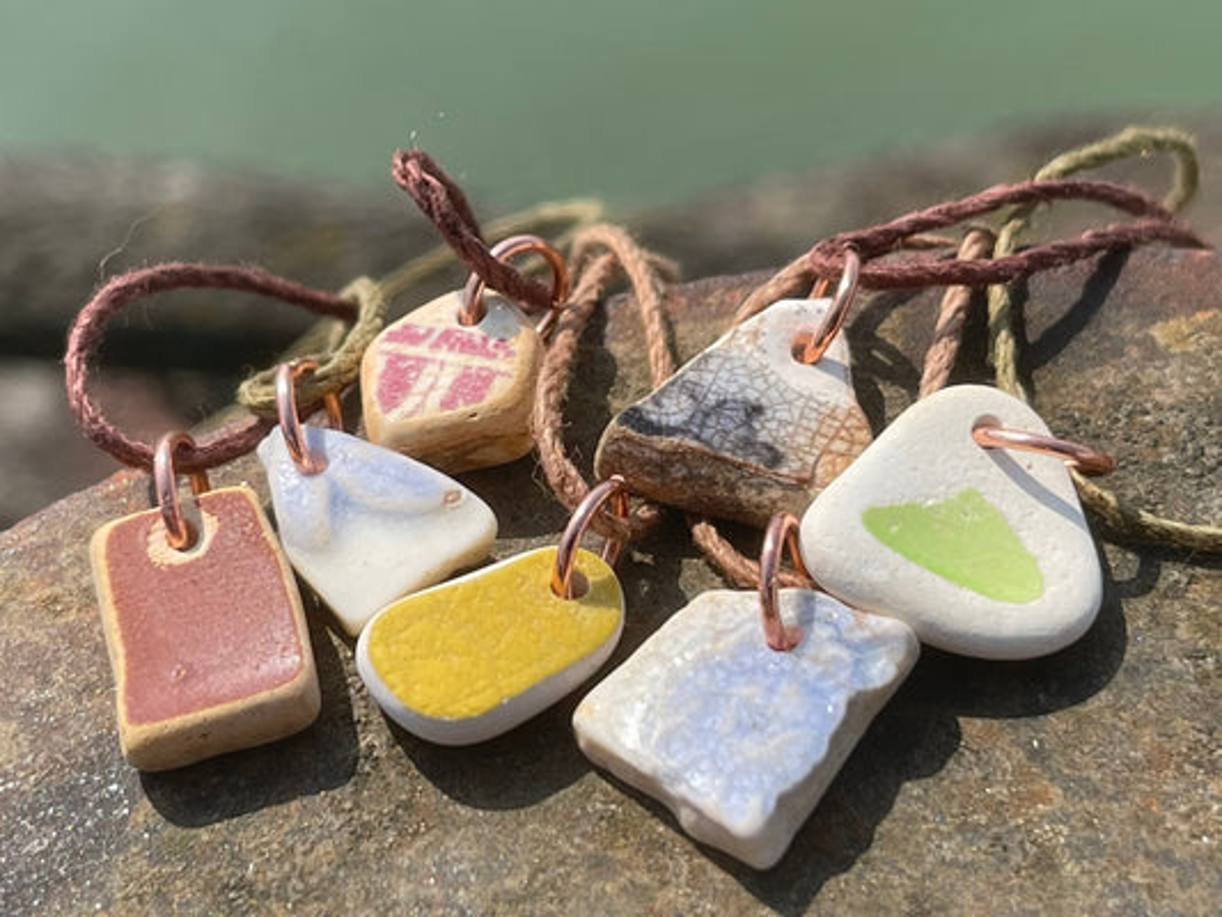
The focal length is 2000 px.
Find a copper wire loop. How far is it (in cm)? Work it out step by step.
Pixel: (1046, 448)
Opposite edges: (973, 432), (1115, 466)
Size in the image = √((1115 − 973)² + (466 − 432)²) = 146 px
True size ≈ 1.1 cm
Distance from the camera = focal length × true size / size in the image = 2000 × 1.1 / 146 = 15.1 cm
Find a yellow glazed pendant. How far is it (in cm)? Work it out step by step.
Pixel: (489, 647)
Opposite edges: (370, 691), (622, 597)
Size in the image = √((622 − 370)² + (691 − 597)²) = 269 px
True size ≈ 2.0 cm
Distance from the camera = focal length × true size / size in the image = 2000 × 2.0 / 269 = 14.9 cm
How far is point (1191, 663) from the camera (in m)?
0.152
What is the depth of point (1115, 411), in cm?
17.1
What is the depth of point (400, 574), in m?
0.159
